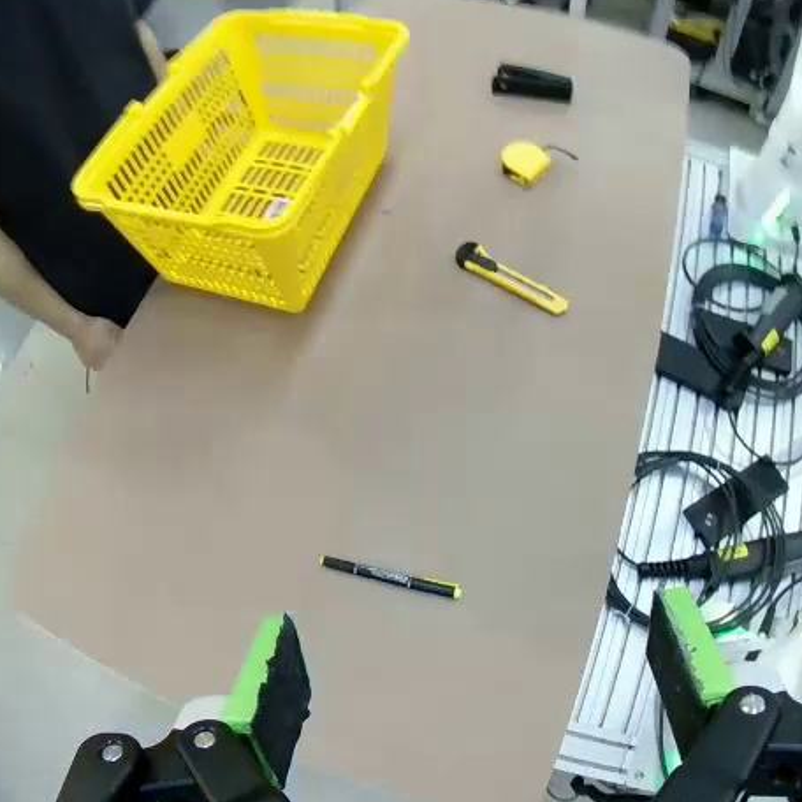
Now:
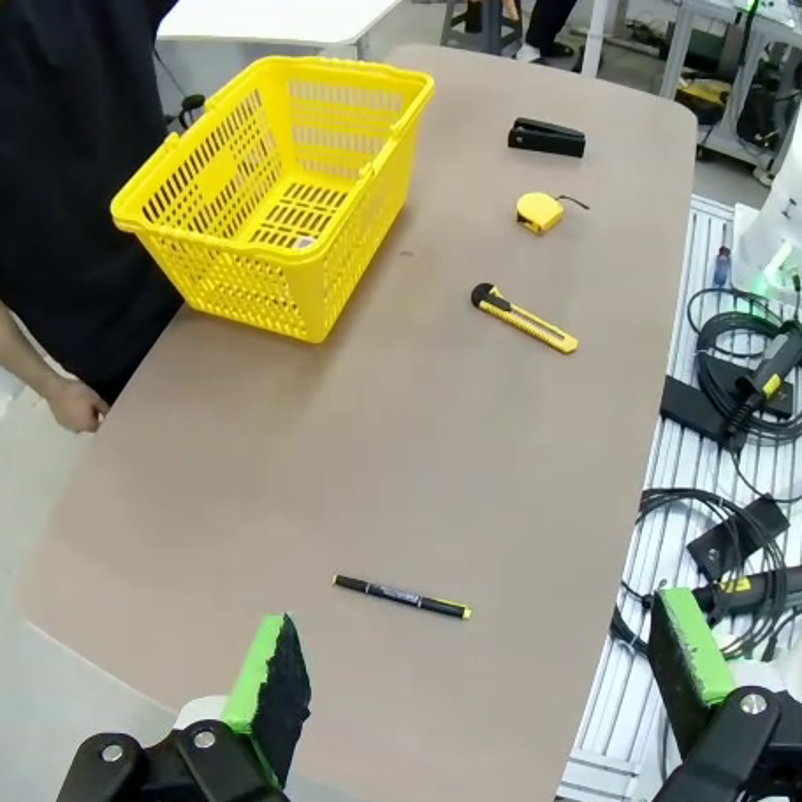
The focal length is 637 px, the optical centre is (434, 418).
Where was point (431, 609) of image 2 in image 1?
[421, 589]
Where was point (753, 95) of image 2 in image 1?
[747, 32]
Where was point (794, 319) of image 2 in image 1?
[793, 271]
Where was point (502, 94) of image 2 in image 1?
[485, 37]
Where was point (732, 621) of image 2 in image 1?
[730, 589]
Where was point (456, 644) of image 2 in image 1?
[447, 626]
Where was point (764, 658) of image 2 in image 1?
[762, 629]
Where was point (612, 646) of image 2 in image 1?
[608, 615]
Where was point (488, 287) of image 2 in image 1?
[472, 246]
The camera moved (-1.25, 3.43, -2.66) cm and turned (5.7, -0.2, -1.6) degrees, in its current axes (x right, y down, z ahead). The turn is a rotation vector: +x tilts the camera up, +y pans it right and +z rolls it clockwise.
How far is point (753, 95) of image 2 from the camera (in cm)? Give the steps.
Match in image 1: (747, 32)
Lens distortion: too large to triangulate
Depth ≈ 212.8 cm
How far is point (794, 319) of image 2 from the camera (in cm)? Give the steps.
Match in image 1: (793, 271)
Lens distortion: too large to triangulate
Depth ≈ 90.2 cm
